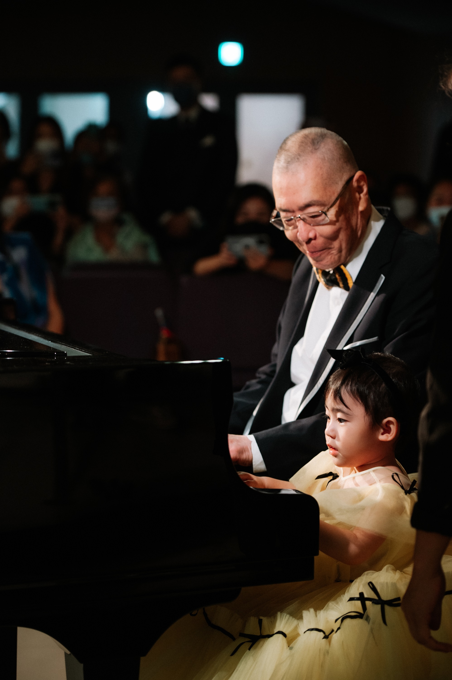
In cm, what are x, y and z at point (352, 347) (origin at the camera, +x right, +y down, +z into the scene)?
(29, 2, 334)

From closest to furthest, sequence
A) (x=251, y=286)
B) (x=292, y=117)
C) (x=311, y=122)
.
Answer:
(x=251, y=286) < (x=311, y=122) < (x=292, y=117)

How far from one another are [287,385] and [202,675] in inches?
58.1

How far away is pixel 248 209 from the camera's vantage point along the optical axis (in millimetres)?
7488

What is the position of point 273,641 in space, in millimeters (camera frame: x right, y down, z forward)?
(80, 501, 2395)

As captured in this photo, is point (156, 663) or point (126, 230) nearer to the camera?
point (156, 663)

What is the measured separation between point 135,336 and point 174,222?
3.31 feet

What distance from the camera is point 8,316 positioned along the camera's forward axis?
15.8 ft

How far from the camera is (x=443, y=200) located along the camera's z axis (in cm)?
792

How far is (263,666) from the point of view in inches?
92.1

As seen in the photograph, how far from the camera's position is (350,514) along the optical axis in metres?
2.57

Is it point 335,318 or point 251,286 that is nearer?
point 335,318

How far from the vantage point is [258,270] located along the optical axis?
299 inches

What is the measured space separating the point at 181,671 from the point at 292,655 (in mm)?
285

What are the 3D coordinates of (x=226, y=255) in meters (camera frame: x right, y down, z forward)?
(0.00, -0.44, 7.52)

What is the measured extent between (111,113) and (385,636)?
13.0 meters

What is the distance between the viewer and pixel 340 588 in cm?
262

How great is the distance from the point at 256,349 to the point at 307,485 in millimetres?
4572

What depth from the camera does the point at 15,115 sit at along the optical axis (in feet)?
48.9

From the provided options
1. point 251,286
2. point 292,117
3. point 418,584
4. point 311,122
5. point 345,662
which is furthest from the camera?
point 292,117

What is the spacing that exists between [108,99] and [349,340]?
11868mm

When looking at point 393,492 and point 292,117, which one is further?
point 292,117

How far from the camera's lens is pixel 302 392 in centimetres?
375
